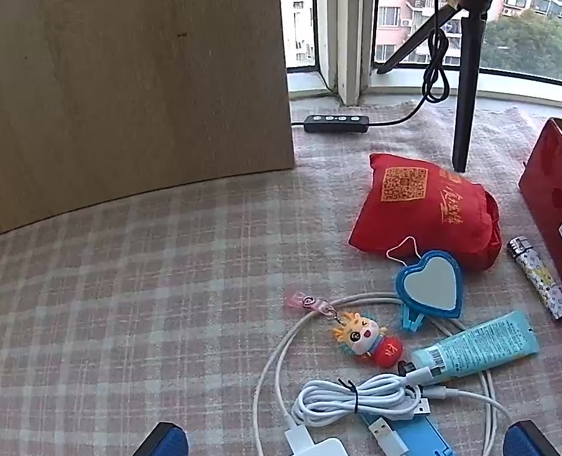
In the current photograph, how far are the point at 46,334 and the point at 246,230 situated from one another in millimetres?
215

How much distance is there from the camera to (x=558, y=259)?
26.7 cm

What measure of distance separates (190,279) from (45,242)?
20.8 cm

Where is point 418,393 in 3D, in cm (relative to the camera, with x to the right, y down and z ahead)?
(8.3, 10.0, 20.7)

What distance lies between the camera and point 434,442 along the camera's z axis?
0.201 m

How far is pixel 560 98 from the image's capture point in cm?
42.8

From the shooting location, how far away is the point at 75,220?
15.30 inches

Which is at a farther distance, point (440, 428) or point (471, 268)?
point (471, 268)

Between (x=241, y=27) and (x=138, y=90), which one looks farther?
(x=138, y=90)

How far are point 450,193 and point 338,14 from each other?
0.785 feet

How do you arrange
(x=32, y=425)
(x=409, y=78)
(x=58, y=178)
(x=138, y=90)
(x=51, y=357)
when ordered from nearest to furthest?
(x=32, y=425), (x=51, y=357), (x=138, y=90), (x=58, y=178), (x=409, y=78)

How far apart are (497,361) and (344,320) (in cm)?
11.5

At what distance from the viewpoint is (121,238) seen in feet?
1.173

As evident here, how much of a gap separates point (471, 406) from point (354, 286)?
0.126 meters

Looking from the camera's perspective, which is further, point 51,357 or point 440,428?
point 51,357

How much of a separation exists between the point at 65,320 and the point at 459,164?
40.7 cm

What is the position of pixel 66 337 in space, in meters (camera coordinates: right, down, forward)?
(-0.197, 0.085, 0.297)

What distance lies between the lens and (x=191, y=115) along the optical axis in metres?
0.341

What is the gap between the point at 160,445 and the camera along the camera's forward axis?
0.288ft

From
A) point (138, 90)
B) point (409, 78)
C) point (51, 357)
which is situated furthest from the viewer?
point (409, 78)

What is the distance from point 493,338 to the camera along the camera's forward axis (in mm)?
232

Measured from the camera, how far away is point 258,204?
1.169 feet

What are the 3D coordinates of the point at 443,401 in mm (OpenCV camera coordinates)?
(109, 115, 221)
